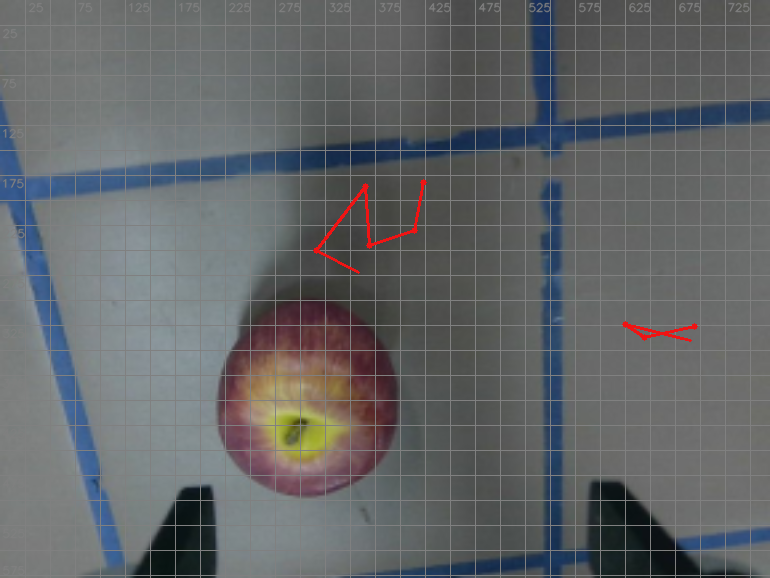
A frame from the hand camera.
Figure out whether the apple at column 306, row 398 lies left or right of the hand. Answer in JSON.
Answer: {"result": "left"}
